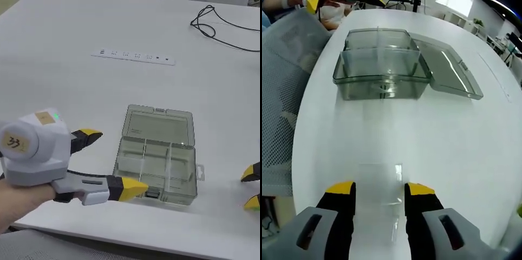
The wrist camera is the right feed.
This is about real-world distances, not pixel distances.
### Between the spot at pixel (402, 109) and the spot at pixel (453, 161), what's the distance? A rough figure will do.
10 cm

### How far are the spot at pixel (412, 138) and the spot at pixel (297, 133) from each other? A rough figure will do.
17 cm

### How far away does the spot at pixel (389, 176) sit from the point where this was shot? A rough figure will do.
13 cm

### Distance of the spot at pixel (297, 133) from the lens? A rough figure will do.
13 cm

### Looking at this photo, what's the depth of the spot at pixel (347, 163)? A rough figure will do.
12 cm

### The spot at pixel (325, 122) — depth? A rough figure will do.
14 cm

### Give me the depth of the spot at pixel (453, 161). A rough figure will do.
14 cm

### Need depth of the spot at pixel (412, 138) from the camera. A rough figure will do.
14 cm

